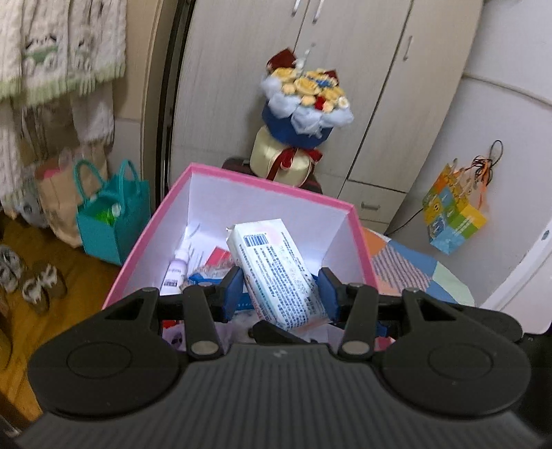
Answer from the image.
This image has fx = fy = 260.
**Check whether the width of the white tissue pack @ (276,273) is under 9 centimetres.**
yes

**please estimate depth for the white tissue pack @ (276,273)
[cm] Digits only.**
15.2

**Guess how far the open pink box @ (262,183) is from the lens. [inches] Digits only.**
11.5

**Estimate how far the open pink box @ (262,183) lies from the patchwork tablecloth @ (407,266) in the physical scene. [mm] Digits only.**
329

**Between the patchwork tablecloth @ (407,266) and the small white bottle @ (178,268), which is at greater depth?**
patchwork tablecloth

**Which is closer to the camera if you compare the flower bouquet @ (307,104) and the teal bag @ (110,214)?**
flower bouquet

